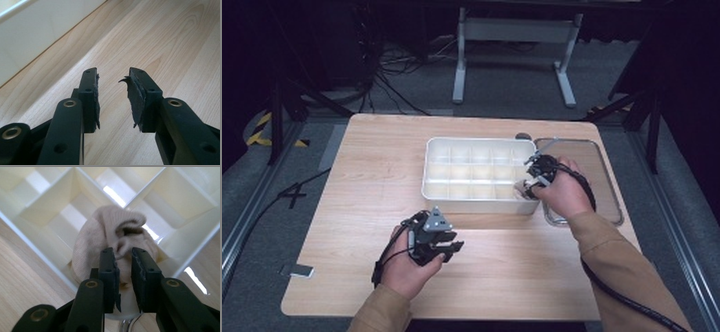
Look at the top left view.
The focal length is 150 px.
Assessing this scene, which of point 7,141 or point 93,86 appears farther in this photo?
point 93,86

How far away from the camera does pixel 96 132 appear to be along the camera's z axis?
156 mm

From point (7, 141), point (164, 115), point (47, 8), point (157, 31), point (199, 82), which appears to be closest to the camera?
point (7, 141)

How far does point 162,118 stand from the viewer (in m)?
0.07

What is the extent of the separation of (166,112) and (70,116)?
0.04 meters

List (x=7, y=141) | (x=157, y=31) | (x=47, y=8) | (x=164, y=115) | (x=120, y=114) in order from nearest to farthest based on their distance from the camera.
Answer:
1. (x=7, y=141)
2. (x=164, y=115)
3. (x=47, y=8)
4. (x=120, y=114)
5. (x=157, y=31)

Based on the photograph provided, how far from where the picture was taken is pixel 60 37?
0.653ft

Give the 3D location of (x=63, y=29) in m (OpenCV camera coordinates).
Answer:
(-0.060, -0.068, 0.190)

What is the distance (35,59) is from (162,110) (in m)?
0.17

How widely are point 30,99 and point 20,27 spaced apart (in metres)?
0.08

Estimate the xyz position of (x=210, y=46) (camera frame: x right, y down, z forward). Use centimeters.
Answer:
(15.1, -5.4, 23.1)

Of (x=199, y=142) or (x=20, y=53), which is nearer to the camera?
(x=199, y=142)

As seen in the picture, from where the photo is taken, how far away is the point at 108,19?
0.753 feet

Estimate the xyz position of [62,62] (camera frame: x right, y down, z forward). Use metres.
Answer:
(-0.061, -0.025, 0.187)

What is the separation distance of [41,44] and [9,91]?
0.210ft

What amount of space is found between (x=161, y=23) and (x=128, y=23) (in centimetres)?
5.5

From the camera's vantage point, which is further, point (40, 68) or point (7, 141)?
point (40, 68)

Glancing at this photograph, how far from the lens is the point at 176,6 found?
0.26 m

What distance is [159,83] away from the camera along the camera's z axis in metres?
0.19

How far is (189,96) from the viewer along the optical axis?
189 mm

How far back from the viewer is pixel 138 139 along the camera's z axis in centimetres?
15.9

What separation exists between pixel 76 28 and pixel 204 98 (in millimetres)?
195

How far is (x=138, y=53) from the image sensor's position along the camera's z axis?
0.685ft
